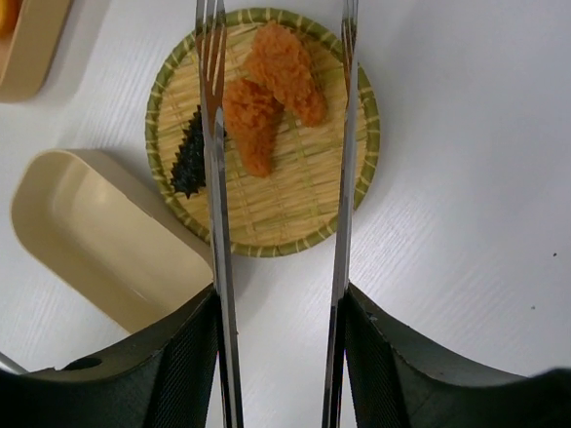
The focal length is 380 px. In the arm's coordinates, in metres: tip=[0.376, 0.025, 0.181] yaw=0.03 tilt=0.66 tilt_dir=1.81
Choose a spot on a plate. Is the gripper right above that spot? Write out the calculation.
Plate: at (282, 214)
Spot straight below the gripper: (314, 219)
Gap right in the image: about -0.025 m
Gap up in the image: about 0.004 m
Image right, in the arm's axes = (cos(yaw), sin(yaw)) = (cos(0.03), sin(0.03)) = (1.000, 0.030)
Image up, in the arm's axes = (-sin(yaw), cos(yaw)) = (-0.030, 1.000)
Move = gap right * image right + gap up * image up = -0.025 * (1.000, 0.030) + 0.004 * (-0.030, 1.000) = (-0.025, 0.003) m
Target = tip + move = (0.376, 0.025) + (-0.025, 0.003) = (0.351, 0.028) m
Distance to move = sqrt((-0.025)^2 + 0.003^2) = 0.025 m
Lined up (within 0.02 m)? 0.025 >= 0.02, so no
